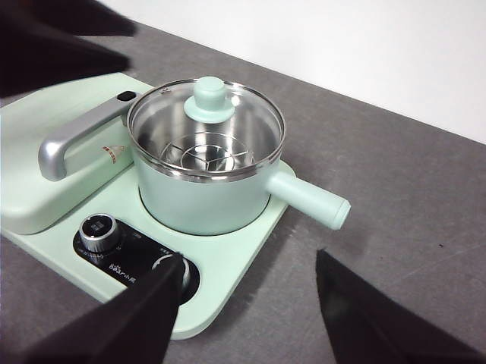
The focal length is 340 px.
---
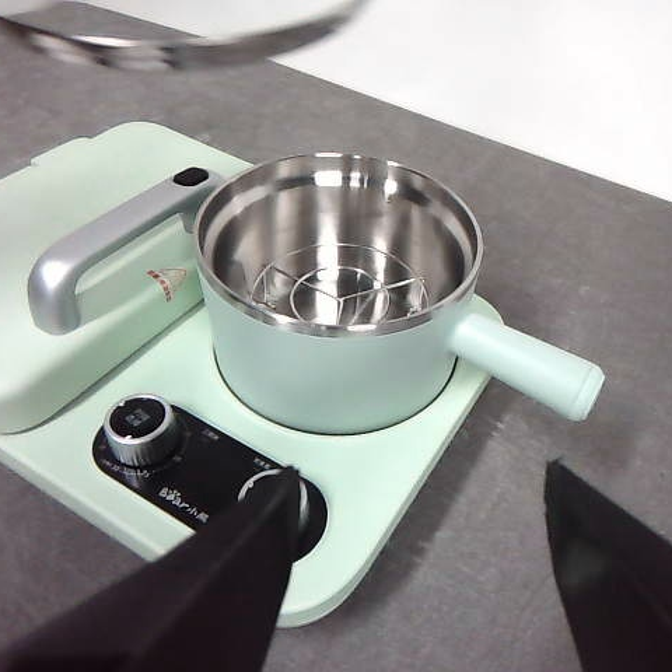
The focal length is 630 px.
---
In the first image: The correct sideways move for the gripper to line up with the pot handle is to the right.
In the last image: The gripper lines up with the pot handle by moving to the right.
